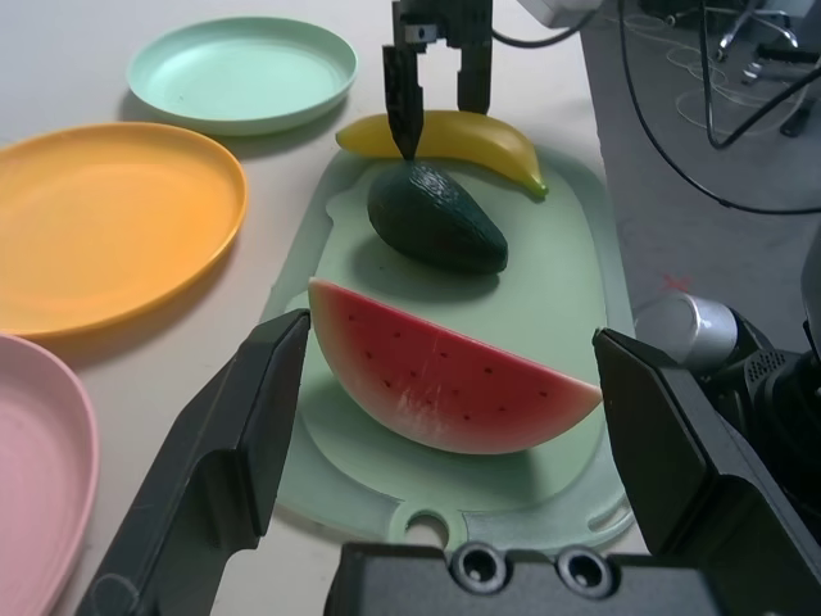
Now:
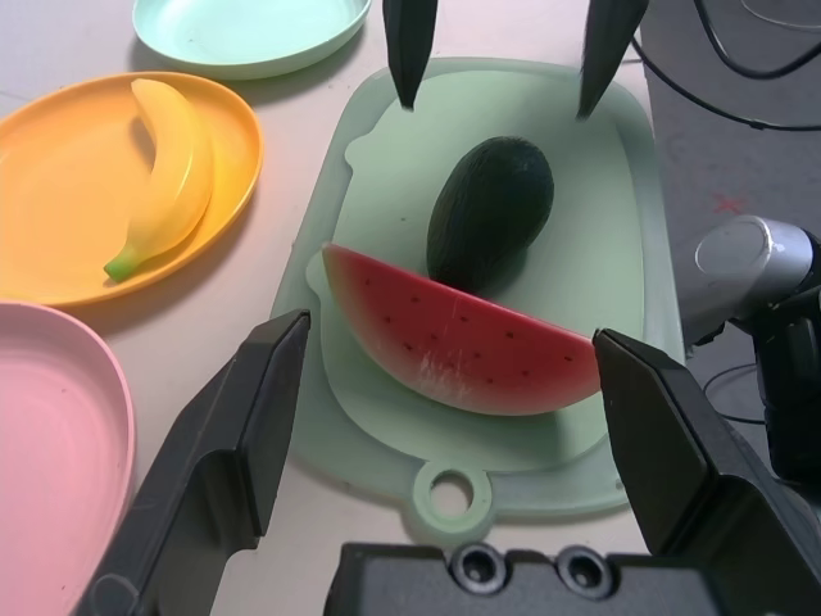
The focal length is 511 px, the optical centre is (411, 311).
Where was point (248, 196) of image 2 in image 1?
[231, 240]
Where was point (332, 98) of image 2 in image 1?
[315, 157]
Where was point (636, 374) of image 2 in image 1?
on the gripper
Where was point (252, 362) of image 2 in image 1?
on the gripper
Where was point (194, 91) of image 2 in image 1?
[182, 142]
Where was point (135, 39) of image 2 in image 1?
[126, 93]
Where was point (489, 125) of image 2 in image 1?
hidden
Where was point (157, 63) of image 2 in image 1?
[148, 115]
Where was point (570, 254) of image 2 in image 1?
[539, 307]
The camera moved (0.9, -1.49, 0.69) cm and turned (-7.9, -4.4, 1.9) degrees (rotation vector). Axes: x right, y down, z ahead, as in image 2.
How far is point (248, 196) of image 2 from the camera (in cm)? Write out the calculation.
Same point in image 1: (231, 240)
Lens distortion: small
With the camera's turn undone = (231, 240) rotated by (7.9, 4.4, -1.9) degrees = (266, 174)
Disparity in y = 174 - 196 = -22 px
Pixels from centre = 174 - 311 = -137 px
Depth = (focal length × move down - pixels from centre × move ahead) / disparity = (511 × (-1.49) - (-137) × 0.69) / (-22) = (-761.39 - (-94.53)) / (-22) = -666.86 / (-22) = 30.3 cm
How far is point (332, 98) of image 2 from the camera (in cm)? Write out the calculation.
Same point in image 1: (315, 157)
Lens distortion: small
With the camera's turn undone = (315, 157) rotated by (7.9, 4.4, -1.9) degrees = (345, 82)
Disparity in y = 82 - 98 = -16 px
Pixels from centre = 82 - 311 = -229 px
Depth = (focal length × move down - pixels from centre × move ahead) / disparity = (511 × (-1.49) - (-229) × 0.69) / (-16) = (-761.39 - (-158.01)) / (-16) = -603.38 / (-16) = 37.7 cm
